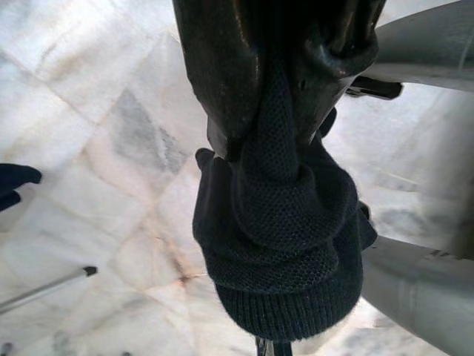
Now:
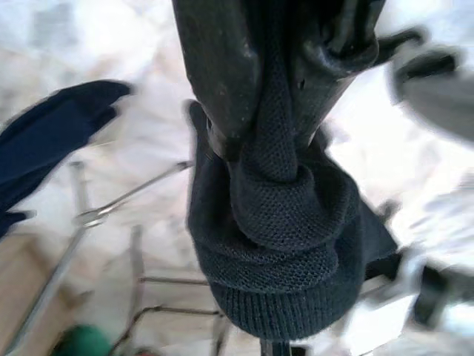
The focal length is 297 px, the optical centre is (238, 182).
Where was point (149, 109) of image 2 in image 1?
[60, 203]
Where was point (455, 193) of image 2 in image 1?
[375, 330]
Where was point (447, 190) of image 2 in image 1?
[368, 326]
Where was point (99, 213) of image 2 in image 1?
out of view
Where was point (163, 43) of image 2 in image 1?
[93, 140]
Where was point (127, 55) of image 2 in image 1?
[48, 144]
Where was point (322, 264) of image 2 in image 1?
on the gripper
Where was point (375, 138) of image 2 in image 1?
hidden
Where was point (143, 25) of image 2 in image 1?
[74, 119]
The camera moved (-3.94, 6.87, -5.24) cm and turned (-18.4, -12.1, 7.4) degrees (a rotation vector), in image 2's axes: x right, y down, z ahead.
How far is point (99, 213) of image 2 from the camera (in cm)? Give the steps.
Same point in image 1: out of view, so can't triangulate
Depth ~ 88.3 cm
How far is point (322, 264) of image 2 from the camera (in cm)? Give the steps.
Same point in image 1: it moves with the camera, so can't triangulate
Depth ~ 6.7 cm
